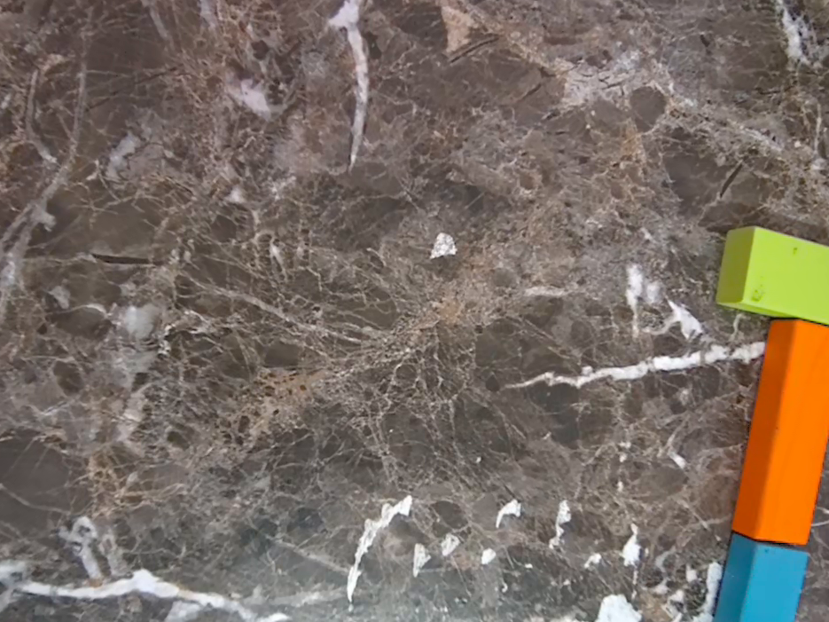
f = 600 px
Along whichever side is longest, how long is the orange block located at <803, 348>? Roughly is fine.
9 cm

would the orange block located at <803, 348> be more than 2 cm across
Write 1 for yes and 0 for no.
1

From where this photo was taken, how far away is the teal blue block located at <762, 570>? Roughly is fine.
26 cm

